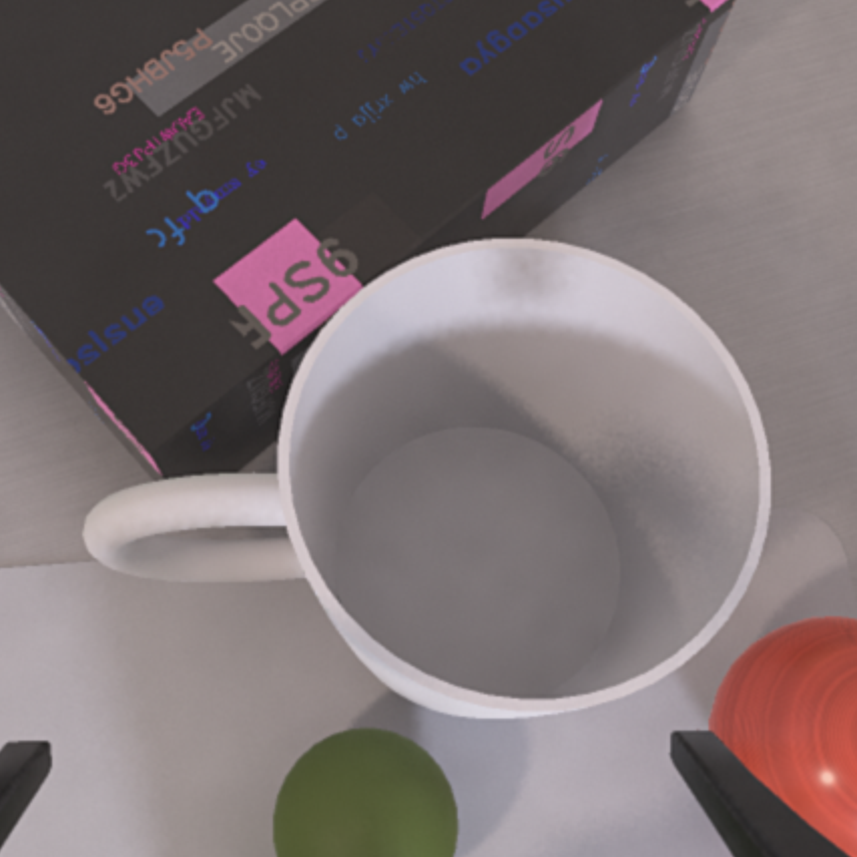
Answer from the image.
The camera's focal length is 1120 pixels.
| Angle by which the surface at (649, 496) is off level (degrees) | 85 |
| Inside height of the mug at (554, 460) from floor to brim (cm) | 8.5 |
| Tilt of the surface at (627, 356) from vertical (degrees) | 4 |
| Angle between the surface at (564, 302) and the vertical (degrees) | 4 |
